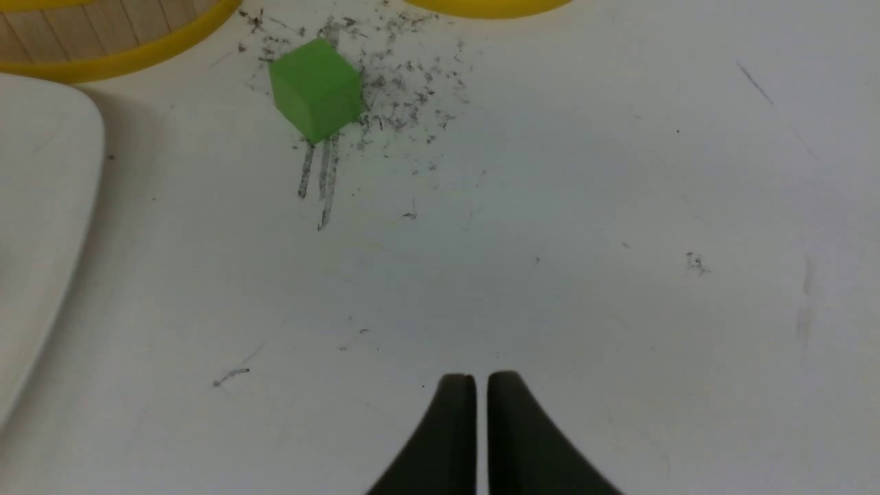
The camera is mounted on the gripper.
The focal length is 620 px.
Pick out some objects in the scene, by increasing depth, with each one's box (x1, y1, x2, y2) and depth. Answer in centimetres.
1. white plate: [0, 74, 104, 426], 30.9 cm
2. green cube: [269, 38, 363, 144], 32.0 cm
3. yellow round object: [0, 0, 241, 84], 34.5 cm

